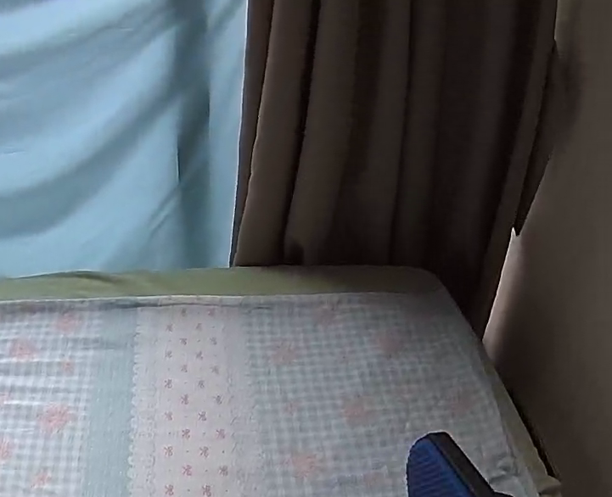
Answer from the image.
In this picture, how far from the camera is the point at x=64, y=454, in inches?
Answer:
Around 23.1 in.
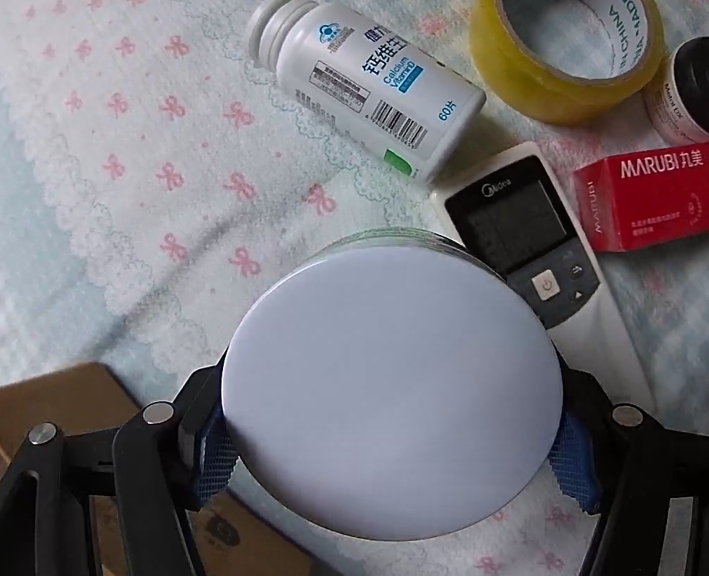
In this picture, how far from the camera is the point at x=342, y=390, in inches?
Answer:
Around 3.3 in.
